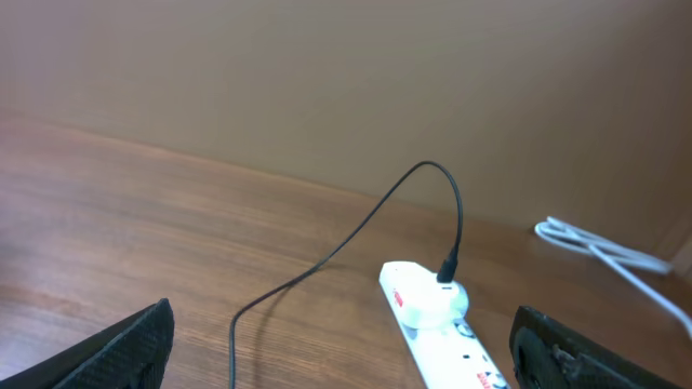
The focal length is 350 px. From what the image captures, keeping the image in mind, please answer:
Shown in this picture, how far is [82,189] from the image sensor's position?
47.5 cm

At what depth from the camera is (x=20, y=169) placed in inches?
19.37

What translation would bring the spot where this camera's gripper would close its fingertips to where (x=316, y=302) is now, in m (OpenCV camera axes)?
(-0.027, 0.078, 0.269)

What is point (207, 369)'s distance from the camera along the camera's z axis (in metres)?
0.275

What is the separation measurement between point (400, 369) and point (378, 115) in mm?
392

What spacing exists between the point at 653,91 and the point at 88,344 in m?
0.692

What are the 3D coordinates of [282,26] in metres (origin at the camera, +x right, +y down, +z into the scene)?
(-0.093, -0.260, 0.543)

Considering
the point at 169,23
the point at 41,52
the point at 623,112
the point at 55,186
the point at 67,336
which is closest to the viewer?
the point at 67,336

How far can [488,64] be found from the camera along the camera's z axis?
0.524m

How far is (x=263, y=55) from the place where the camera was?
56.5 centimetres

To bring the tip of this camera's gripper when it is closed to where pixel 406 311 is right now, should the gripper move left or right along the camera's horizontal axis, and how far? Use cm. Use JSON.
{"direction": "right", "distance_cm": 5.8}

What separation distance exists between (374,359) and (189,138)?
0.517 metres

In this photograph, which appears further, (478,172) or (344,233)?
(478,172)

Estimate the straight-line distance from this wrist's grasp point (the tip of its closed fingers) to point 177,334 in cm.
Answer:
26.1

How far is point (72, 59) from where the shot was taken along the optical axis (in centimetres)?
61.1

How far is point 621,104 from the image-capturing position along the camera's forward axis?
1.706 ft

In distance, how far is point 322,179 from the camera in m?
0.640

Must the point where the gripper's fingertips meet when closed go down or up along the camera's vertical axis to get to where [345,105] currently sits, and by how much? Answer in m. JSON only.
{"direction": "up", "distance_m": 0.181}

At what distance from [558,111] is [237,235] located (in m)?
0.509

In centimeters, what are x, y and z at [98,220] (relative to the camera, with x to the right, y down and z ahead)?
(-29.4, 3.3, 42.0)

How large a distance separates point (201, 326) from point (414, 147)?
42.3cm

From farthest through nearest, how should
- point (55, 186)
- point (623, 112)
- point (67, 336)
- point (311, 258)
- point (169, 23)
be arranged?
point (169, 23) → point (623, 112) → point (55, 186) → point (311, 258) → point (67, 336)

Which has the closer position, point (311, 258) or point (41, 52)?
point (311, 258)

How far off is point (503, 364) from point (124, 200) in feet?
1.619

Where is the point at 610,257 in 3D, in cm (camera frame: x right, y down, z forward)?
(42.8, 10.2, 55.5)

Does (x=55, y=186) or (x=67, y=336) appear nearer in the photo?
(x=67, y=336)

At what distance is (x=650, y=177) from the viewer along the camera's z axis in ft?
1.828
